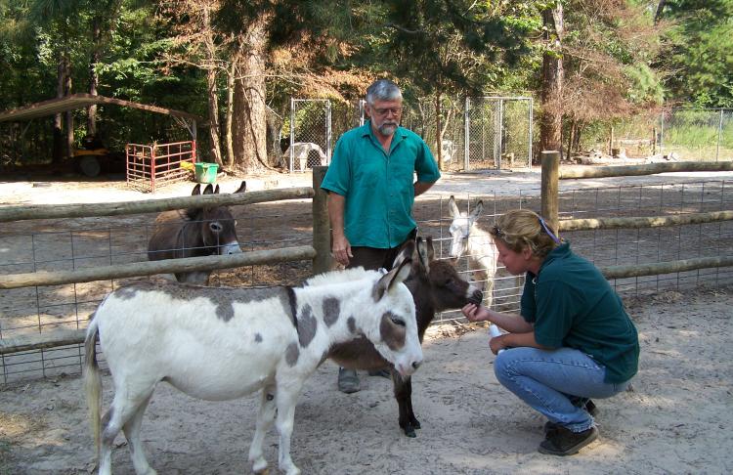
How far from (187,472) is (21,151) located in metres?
27.3

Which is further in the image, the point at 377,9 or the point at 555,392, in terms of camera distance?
the point at 377,9

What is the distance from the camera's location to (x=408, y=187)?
4906mm

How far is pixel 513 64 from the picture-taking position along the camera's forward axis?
10.0m

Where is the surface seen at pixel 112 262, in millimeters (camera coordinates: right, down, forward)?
(-3529, 347, 9602)

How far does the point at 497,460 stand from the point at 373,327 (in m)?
1.09

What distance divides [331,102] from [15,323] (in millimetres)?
18461

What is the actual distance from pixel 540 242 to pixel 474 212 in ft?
11.6

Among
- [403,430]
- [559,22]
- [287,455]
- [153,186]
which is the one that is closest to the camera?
[287,455]

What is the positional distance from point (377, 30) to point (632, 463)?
721cm

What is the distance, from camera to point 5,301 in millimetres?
7535

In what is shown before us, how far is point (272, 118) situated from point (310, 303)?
21328 millimetres

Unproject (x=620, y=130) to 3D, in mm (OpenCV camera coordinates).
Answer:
(10554, -4454, 28719)

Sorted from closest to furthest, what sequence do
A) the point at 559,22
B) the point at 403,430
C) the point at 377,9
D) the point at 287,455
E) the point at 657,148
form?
the point at 287,455
the point at 403,430
the point at 377,9
the point at 559,22
the point at 657,148

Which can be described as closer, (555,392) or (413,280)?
(555,392)

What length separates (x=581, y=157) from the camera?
1051 inches

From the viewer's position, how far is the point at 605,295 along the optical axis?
3.84m

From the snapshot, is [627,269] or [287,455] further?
[627,269]

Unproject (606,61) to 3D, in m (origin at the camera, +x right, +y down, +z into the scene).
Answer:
(8.59, -6.32, 24.72)

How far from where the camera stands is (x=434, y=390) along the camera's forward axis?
16.8 feet

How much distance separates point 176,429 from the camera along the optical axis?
4.43 m

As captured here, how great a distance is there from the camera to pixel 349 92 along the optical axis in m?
24.1

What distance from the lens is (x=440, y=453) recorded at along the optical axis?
13.4 ft
